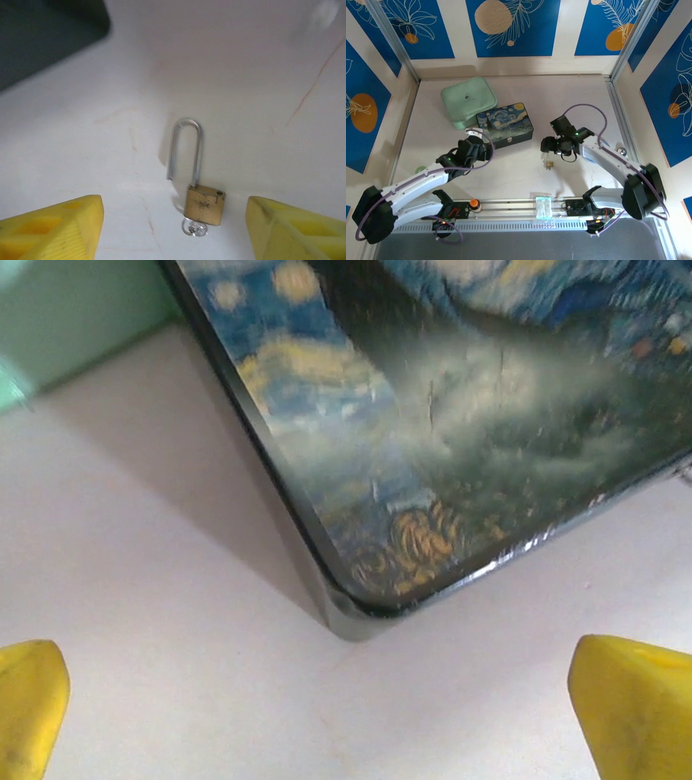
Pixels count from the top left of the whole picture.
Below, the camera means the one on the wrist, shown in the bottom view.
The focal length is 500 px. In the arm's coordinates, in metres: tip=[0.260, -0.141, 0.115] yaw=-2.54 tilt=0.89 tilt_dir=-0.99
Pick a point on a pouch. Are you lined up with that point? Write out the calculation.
Pouch: pixel (0, 313)
Spot straight below the gripper: (310, 688)
Error right in the picture ≈ -0.113 m
Error up in the picture ≈ 0.125 m
Picture right, in the arm's axes = (cos(yaw), sin(yaw)) = (cos(-2.54), sin(-2.54)) = (-0.824, -0.566)
Picture up, in the arm's axes = (-sin(yaw), cos(yaw)) = (0.566, -0.824)
Move = error right · picture right + error up · picture up = -0.113 · (-0.824, -0.566) + 0.125 · (0.566, -0.824) = (0.164, -0.039) m
Target = tip + move = (0.260, -0.141) + (0.164, -0.039) = (0.424, -0.180) m
Length of the move = √(0.164² + (-0.039)²) = 0.169 m
Lined up (within 0.02 m)? 0.169 ≥ 0.02, so no
